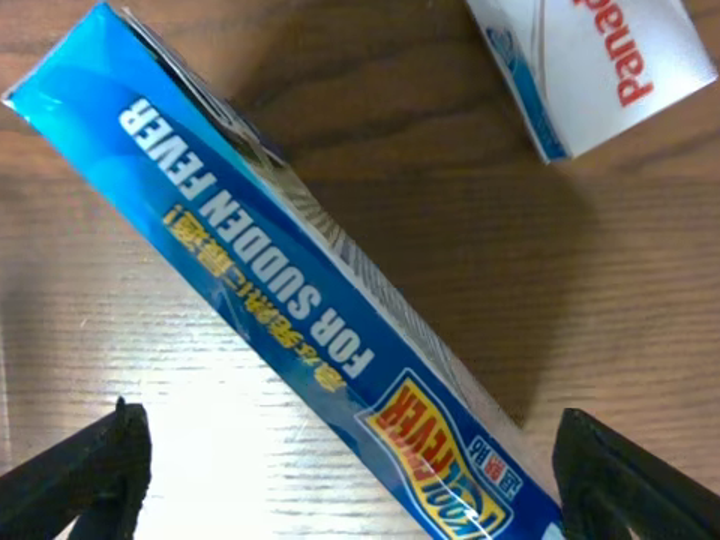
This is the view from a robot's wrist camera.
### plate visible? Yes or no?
No

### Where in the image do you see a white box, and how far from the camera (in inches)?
[597, 68], 6 inches

